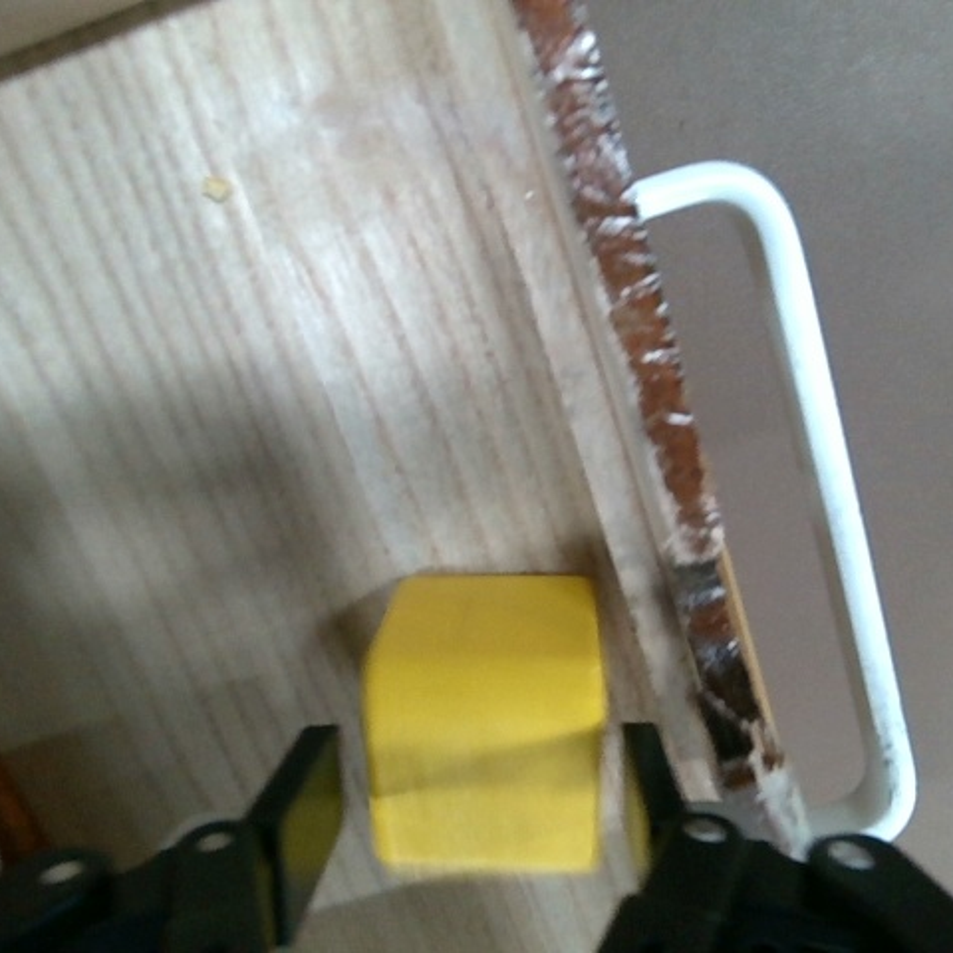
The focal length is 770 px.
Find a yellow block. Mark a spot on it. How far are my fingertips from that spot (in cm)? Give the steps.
Where the fingertips would meet: pixel (480, 759), depth ≈ 16.4 cm
Yellow block: pixel (487, 717), depth ≈ 14.8 cm
Forward = object depth − fingertip depth = 14.8 − 16.4 = -1.6 cm
Right of the fingertips ≈ 0.2 cm
Down from the fingertips ≈ -1.4 cm
Distance = √(forward² + right² + down²) = √((-1.6)² + 0.2² + (-1.4)²) = 2.1 cm
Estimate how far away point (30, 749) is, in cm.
21.1
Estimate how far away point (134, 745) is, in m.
0.210
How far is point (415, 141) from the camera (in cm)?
16.7
